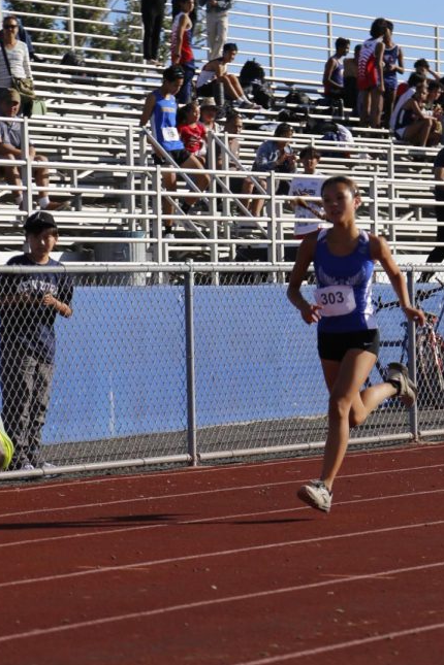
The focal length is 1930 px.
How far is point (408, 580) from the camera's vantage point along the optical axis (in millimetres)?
8664

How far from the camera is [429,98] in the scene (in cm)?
2973

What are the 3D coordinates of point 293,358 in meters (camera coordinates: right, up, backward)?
(0.69, -0.25, -18.46)

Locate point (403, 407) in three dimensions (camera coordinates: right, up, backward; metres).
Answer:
(1.69, -0.70, -17.99)

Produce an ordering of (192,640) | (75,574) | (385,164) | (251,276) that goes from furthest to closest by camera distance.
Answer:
(385,164) → (251,276) → (75,574) → (192,640)

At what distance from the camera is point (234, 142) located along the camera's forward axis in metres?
24.7

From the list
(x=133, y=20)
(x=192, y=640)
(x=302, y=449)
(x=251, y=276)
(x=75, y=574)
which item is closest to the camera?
(x=192, y=640)

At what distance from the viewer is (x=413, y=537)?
405 inches

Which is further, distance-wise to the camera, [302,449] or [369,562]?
[302,449]

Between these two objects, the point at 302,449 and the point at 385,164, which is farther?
the point at 385,164

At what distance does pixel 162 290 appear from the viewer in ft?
56.6

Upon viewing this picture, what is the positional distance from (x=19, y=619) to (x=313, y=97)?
26.0 m

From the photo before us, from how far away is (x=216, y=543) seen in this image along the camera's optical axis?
10138 millimetres

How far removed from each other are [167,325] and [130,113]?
32.1 feet

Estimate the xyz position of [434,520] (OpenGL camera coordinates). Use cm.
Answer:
(122, -108, -1111)

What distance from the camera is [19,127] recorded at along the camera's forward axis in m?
20.9

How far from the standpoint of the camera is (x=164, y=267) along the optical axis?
47.1 ft

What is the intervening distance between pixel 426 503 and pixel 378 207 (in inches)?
536

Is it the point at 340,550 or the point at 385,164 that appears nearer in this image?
the point at 340,550

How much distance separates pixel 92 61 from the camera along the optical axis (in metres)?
29.9

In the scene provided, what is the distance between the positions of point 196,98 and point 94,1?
32.7 m

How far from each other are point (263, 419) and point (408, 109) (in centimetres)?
1201

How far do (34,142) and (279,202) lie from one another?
9.79 feet
